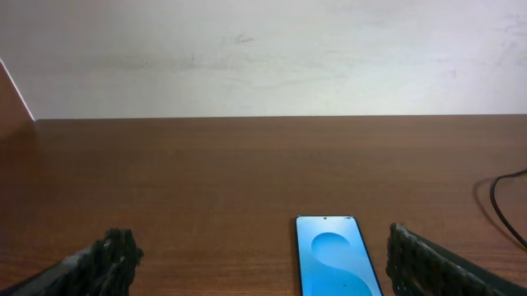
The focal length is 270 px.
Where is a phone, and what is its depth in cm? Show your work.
Location: (338, 272)
Edges: (299, 256), (368, 256)
Size in the image = 368 - 299 = 69 px
True size ~ 7.3 cm
Distance = focal length * true size / size in the image = 270 * 7.3 / 69 = 28.6 cm
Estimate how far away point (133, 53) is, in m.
0.562
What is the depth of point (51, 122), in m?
0.619
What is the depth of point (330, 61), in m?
0.562
